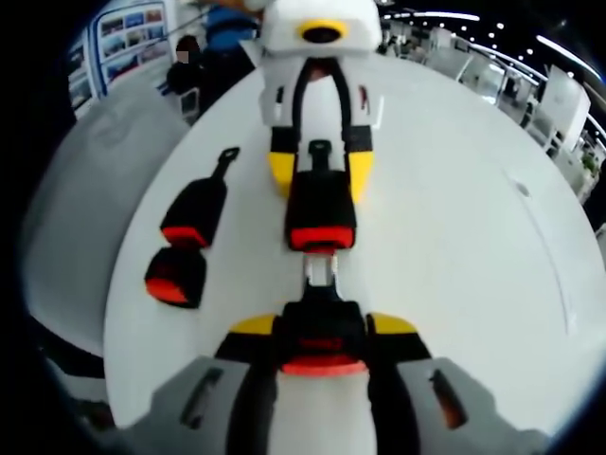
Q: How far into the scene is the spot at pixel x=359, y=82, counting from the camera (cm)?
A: 12.1 cm
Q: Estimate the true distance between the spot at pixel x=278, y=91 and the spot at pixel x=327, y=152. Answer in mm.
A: 100 mm
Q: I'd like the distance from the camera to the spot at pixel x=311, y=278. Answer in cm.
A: 13.4 cm
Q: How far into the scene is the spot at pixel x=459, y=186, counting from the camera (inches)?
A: 7.5 in
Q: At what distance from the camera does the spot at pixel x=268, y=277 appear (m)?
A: 0.144 m
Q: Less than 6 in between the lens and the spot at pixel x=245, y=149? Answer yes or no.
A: no
